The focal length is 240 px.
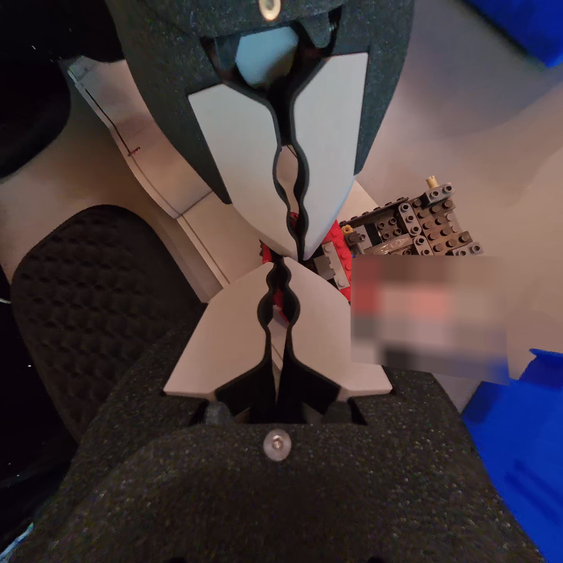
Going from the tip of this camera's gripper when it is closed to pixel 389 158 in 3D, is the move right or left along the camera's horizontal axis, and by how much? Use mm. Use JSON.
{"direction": "right", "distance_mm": 80}

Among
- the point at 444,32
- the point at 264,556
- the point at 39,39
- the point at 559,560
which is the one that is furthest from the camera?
the point at 444,32

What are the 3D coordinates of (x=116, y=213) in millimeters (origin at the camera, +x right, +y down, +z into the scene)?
(-127, -53, 183)

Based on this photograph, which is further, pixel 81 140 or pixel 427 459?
pixel 81 140

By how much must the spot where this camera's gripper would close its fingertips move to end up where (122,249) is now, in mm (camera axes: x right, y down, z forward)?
(-117, -14, 31)

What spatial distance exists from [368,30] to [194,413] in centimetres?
12.4

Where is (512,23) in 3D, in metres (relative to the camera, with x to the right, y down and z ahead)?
(0.155, -0.173, 0.159)

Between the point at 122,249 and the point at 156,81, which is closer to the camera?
the point at 156,81

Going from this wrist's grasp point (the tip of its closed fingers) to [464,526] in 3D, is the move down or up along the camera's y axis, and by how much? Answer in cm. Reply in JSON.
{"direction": "down", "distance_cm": 5.1}

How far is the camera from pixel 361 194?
173mm

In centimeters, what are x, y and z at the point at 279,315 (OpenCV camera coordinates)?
(-0.1, 2.5, 17.2)

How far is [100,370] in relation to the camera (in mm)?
167

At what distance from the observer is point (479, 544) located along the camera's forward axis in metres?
0.038

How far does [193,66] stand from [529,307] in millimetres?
220

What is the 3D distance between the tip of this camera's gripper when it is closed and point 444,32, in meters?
0.217

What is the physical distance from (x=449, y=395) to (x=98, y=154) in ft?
1.085

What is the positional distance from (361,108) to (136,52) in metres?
0.075

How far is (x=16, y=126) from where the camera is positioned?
201 millimetres

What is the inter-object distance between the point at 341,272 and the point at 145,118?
8.23 inches

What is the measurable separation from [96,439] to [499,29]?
31.9cm

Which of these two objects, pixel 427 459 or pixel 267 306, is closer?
pixel 427 459

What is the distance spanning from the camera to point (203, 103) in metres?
0.080

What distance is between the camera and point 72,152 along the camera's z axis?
21.0 cm

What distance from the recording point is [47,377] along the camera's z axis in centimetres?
17.1

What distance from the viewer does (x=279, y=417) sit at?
16.5 cm

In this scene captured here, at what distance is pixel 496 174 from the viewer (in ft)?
0.534

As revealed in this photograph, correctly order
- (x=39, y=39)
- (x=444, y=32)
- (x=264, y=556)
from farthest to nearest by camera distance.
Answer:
(x=444, y=32) → (x=39, y=39) → (x=264, y=556)
